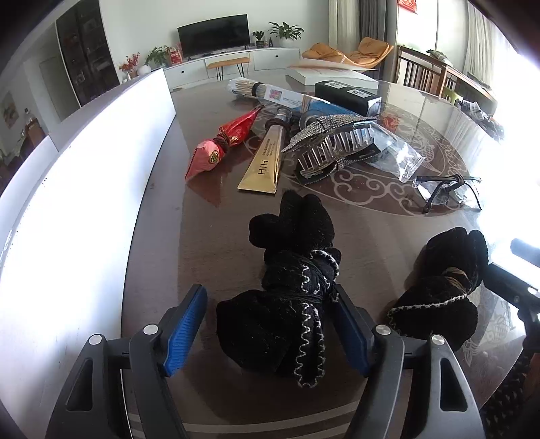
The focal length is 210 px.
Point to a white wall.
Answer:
[68,220]

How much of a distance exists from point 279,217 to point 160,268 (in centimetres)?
9.9

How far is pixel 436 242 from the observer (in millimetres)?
121

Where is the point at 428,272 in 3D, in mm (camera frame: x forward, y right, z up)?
(120, 124, -29)

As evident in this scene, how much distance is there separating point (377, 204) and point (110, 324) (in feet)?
0.77

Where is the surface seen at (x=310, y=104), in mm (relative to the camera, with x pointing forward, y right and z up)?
(205, 53, 152)

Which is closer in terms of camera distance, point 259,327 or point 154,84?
point 259,327

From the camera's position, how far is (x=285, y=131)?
0.710 ft

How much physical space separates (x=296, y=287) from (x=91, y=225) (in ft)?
0.45

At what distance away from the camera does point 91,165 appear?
0.349 feet

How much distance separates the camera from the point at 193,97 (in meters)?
0.38

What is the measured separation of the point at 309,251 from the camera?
4.29 inches

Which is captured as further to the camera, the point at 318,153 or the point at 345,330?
the point at 318,153

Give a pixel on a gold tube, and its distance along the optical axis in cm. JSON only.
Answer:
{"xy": [263, 165], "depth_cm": 18.9}

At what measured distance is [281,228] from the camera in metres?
0.12

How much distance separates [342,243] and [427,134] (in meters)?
0.31

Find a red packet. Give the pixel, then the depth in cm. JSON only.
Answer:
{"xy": [223, 142], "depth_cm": 20.3}

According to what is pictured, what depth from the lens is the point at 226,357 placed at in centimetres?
10.9

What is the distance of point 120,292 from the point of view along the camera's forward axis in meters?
0.13

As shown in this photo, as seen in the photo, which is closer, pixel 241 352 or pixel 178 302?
pixel 241 352
